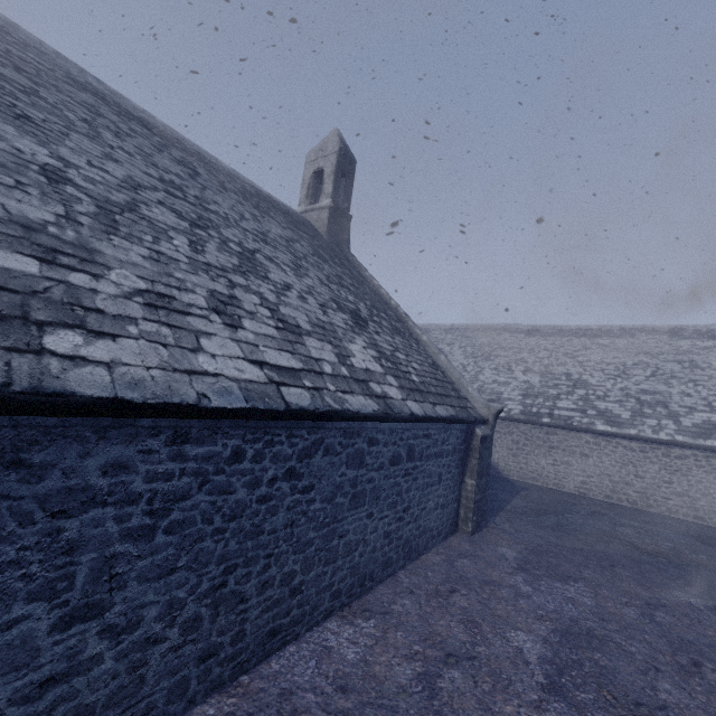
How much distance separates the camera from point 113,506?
108 inches

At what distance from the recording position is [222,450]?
3467 mm

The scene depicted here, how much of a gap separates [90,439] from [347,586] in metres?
4.26

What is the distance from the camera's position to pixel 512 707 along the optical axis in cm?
387

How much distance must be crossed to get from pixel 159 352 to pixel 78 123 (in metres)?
4.82

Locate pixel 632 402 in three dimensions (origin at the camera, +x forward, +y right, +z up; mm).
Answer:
(16188, 12419, -1998)

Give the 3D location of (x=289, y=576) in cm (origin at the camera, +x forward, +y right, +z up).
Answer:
(430, -83, -263)

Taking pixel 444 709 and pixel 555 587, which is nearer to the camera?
pixel 444 709

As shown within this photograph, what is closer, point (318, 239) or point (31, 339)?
point (31, 339)

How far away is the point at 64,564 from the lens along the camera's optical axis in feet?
8.22

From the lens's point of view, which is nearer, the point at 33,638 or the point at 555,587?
the point at 33,638

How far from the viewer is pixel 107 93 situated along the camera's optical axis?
309 inches

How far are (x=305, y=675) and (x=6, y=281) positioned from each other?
470 cm

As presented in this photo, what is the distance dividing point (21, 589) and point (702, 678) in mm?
7682

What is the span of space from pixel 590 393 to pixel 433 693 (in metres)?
17.1

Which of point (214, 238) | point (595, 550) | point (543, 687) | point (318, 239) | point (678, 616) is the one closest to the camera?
point (543, 687)

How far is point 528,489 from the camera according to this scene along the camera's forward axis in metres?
15.3

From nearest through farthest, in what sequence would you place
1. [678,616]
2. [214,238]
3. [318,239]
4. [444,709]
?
[444,709], [214,238], [678,616], [318,239]

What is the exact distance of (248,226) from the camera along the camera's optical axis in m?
7.54

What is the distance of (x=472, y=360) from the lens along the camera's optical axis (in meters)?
22.4

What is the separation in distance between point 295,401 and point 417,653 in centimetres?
356

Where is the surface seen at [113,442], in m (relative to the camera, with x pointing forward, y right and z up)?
(2.71, -1.85, -0.64)

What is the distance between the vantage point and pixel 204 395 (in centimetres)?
313
